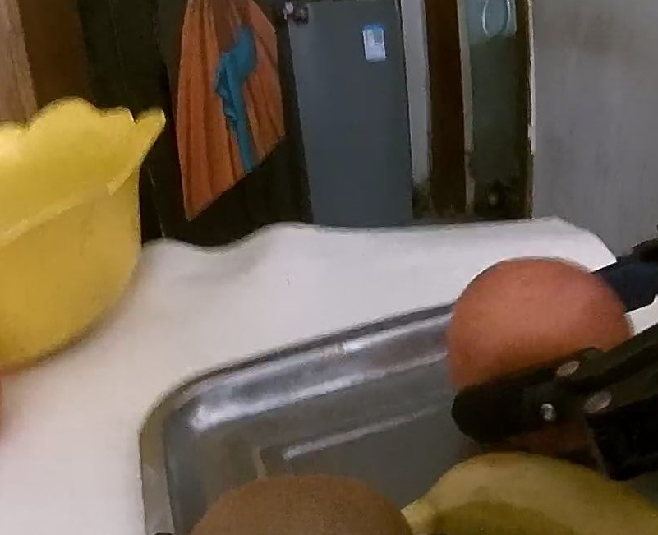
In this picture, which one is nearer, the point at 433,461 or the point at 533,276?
the point at 533,276

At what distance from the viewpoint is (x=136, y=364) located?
296mm

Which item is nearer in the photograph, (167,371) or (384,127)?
(167,371)

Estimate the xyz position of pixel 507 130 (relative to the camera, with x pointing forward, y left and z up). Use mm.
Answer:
(2219, -670, 541)

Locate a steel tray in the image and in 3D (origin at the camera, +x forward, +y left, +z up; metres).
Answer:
(228, 403), at (0.249, 0.042, -0.057)

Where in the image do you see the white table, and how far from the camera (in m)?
(71, 470), 0.224 m

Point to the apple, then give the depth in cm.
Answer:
(531, 314), 17.2 cm

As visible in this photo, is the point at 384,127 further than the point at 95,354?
Yes

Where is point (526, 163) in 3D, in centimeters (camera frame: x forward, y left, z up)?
(159.4, -53.5, 30.0)

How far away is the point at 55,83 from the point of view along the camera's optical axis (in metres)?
0.453

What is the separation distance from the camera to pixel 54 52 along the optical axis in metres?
0.453

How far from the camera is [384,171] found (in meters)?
1.905

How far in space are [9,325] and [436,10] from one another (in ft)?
7.153

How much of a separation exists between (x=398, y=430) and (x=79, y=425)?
142mm

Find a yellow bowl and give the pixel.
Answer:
[6, 238]

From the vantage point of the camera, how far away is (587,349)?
0.509 ft

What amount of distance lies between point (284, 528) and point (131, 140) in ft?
0.938

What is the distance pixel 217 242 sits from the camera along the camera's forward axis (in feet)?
2.948

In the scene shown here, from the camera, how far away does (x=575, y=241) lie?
1.337 ft

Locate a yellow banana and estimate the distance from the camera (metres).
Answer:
(564, 518), 0.149 metres

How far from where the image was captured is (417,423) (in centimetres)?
23.1

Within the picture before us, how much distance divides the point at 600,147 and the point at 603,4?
31.6 centimetres
